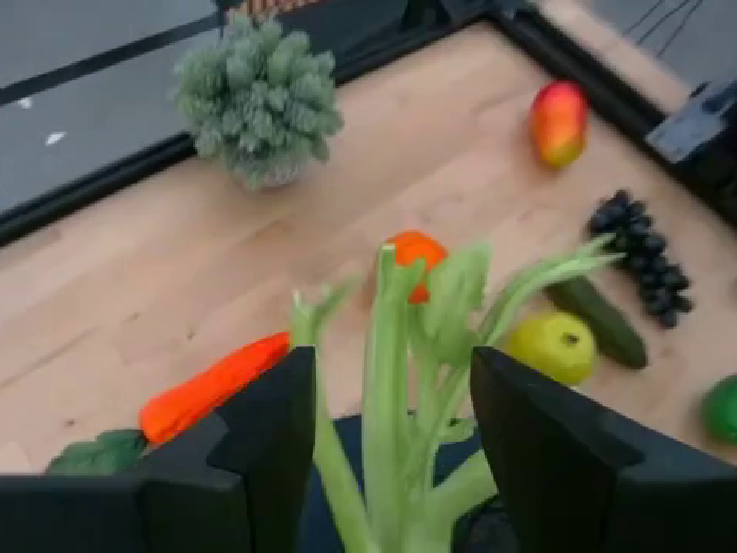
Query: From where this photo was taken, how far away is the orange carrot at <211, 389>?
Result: 0.383 metres.
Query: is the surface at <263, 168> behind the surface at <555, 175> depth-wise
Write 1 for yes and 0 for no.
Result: 0
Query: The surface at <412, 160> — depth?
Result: 0.572 metres.
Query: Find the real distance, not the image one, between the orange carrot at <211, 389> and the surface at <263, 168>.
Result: 0.194 metres.
